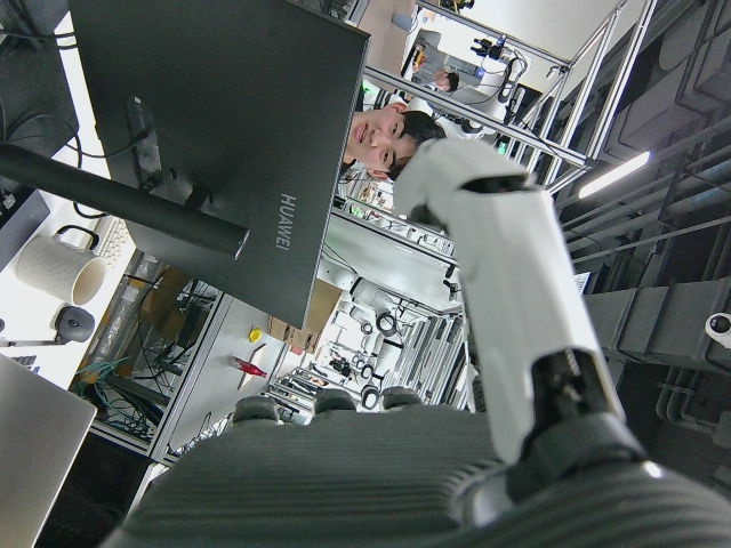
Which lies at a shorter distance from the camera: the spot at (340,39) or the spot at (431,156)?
spot at (431,156)
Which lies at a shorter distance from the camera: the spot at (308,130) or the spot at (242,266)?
spot at (308,130)
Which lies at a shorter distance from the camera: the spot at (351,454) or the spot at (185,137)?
spot at (351,454)
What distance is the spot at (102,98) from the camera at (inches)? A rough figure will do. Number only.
24
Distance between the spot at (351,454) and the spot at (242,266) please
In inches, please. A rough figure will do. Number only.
28
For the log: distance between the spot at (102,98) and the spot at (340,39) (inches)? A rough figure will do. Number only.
13
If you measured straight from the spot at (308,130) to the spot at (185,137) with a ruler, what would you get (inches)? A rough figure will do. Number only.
7
